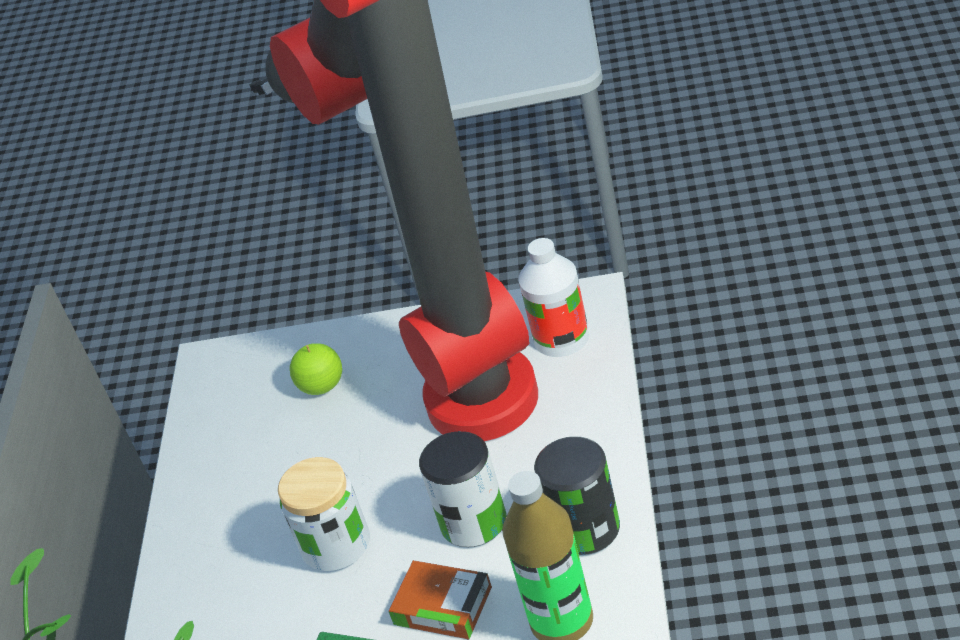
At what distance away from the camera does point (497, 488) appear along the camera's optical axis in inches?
65.35

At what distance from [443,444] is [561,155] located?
1771 millimetres

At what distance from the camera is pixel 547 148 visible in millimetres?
3366

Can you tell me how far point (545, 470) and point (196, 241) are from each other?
6.349 ft

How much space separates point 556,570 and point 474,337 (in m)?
0.324

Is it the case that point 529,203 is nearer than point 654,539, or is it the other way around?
point 654,539

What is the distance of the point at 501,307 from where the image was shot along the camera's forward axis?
172.7 cm

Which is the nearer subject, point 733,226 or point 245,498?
point 245,498

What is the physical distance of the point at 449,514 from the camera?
164.4 cm

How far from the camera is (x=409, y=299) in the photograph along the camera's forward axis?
309.1 cm

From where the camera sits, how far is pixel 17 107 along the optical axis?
394.5 cm

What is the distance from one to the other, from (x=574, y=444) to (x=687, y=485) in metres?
1.031

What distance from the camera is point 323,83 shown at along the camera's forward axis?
158.0 centimetres

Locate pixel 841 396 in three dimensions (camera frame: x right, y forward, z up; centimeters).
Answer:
(61.5, 267.5, -13.0)

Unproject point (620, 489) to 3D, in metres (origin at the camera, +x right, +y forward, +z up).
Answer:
(0.152, 1.698, -0.183)

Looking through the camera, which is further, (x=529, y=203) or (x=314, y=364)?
(x=529, y=203)

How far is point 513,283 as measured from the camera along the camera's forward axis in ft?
10.051
